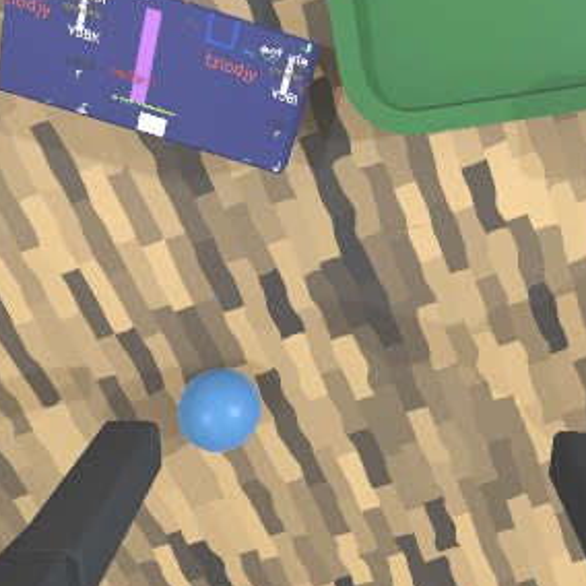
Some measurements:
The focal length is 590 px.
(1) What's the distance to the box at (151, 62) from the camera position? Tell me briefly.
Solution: Depth: 6.5 in.
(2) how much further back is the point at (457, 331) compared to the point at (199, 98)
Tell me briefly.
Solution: Close to 1.9 in.
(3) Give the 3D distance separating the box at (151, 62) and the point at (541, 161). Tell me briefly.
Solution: Best guess: 5.0 in.
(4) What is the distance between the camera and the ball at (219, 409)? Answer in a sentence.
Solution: I'd estimate 8.1 in.
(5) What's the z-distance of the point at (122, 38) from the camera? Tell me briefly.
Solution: Roughly 6.5 in.
